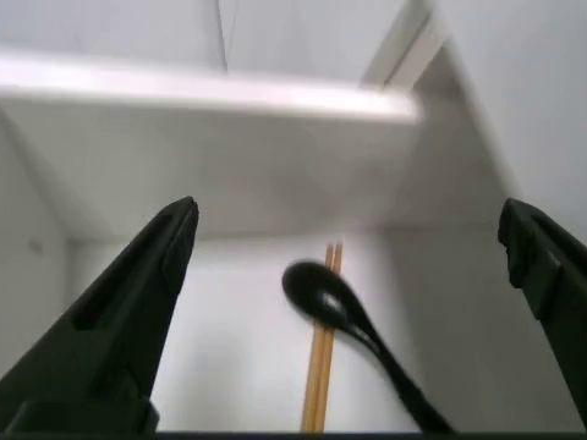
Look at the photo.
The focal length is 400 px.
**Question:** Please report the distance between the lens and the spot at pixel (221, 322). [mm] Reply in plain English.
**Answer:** Depth: 290 millimetres.

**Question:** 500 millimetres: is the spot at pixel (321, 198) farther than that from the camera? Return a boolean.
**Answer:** False

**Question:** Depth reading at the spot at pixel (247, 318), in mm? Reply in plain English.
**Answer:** 294 millimetres, roughly.

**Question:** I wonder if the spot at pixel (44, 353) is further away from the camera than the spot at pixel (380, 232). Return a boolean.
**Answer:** False

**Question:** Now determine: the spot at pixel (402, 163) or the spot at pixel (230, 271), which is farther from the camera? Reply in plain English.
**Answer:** My answer is the spot at pixel (230, 271).

